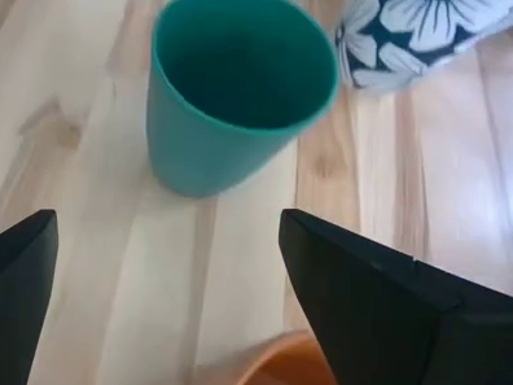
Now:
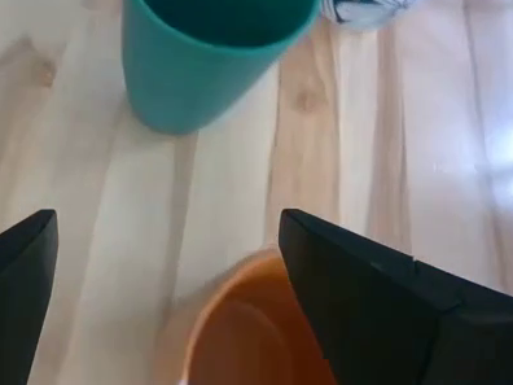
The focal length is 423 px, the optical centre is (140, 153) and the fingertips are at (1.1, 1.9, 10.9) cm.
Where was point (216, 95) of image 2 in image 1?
[237, 167]
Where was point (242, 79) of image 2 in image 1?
[261, 154]
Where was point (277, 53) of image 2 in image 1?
[296, 131]
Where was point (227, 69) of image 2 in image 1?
[245, 146]
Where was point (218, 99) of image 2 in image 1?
[237, 170]
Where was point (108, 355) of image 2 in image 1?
out of view
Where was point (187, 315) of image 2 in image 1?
out of view
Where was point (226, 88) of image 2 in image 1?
[246, 162]
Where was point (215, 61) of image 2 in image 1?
[234, 138]
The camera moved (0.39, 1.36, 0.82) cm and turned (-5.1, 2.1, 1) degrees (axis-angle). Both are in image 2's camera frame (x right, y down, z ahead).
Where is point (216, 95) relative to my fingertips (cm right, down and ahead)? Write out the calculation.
Same point in image 1: (237, 167)
Lens distortion: small
With the camera's turn undone = (237, 167) rotated by (5.1, -2.1, -1) degrees = (221, 128)
Parallax in y = 128 - 95 = 33 px
Pixels from centre = 128 - 153 = -25 px
Depth = (focal length · move down - pixels from centre · move ahead) / parallax = (423 · 1.36 - (-25) · 0.82) / 33 = (575.28 - (-20.5)) / 33 = 595.78 / 33 = 18.1 cm
Right of the camera = (x - centre x) · depth / focal length = (216 - 140) · 18.1 / 423 = 3.3 cm
Down from the camera = (y - centre y) · depth / focal length = (95 - 153) · 18.1 / 423 = -2.5 cm
From the fingertips = (right, down, depth) - fingertips = (3.3, -2.5, 18.1) - (1.1, 1.9, 10.9) = (2.2, -4.4, 7.2) cm
Between the fingers? no
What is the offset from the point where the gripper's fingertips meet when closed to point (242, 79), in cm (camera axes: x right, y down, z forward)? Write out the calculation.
Same point in image 1: (261, 154)
Lens distortion: small
With the camera's turn undone = (261, 154) rotated by (5.1, -2.1, -1) degrees = (244, 114)
Parallax in y = 114 - 79 = 35 px
Pixels from centre = 114 - 153 = -39 px
Depth = (focal length · move down - pixels from centre · move ahead) / parallax = (423 · 1.36 - (-39) · 0.82) / 35 = (575.28 - (-31.98)) / 35 = 607.26 / 35 = 17.4 cm
Right of the camera = (x - centre x) · depth / focal length = (242 - 140) · 17.4 / 423 = 4.2 cm
Down from the camera = (y - centre y) · depth / focal length = (79 - 153) · 17.4 / 423 = -3.0 cm
From the fingertips = (right, down, depth) - fingertips = (4.2, -3.0, 17.4) - (1.1, 1.9, 10.9) = (3.1, -4.9, 6.5) cm
Between the fingers? no
